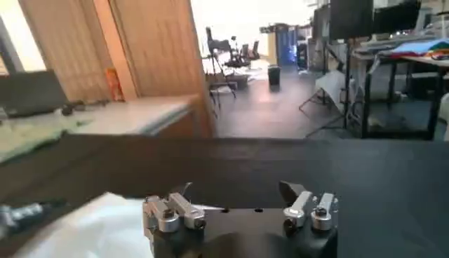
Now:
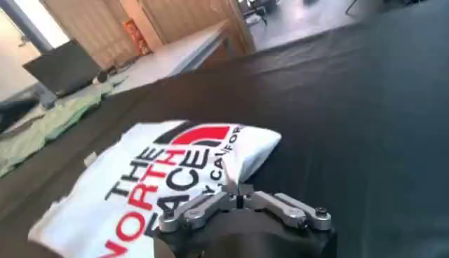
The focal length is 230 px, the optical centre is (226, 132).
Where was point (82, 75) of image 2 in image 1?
[45, 103]
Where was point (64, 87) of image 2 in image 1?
[20, 109]
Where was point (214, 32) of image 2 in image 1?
[184, 102]
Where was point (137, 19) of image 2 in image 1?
[119, 69]
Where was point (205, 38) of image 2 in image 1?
[175, 105]
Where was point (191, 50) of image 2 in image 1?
[160, 114]
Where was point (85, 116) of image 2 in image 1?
[40, 148]
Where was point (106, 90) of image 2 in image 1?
[69, 126]
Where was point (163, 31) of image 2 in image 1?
[140, 85]
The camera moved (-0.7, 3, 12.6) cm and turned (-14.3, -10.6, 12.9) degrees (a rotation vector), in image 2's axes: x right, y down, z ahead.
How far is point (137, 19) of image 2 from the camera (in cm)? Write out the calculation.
Match in image 1: (119, 69)
Lens distortion: small
Corrected for the turn = (119, 69) rotated by (14.3, 10.6, -12.9) degrees = (142, 32)
Disparity in y = 32 - 19 = 13 px
Pixels from centre = 32 - 132 = -100 px
Depth = (focal length · move down - pixels from centre · move ahead) / disparity = (230 · 3 - (-100) · 12.6) / 13 = (690 - (-1260)) / 13 = 1950 / 13 = 150.0 cm
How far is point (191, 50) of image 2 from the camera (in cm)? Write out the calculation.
Match in image 1: (160, 114)
Lens distortion: small
Corrected for the turn = (160, 114) rotated by (14.3, 10.6, -12.9) degrees = (193, 67)
Disparity in y = 67 - 50 = 17 px
Pixels from centre = 67 - 132 = -65 px
Depth = (focal length · move down - pixels from centre · move ahead) / disparity = (230 · 3 - (-65) · 12.6) / 17 = (690 - (-819)) / 17 = 1509 / 17 = 88.8 cm
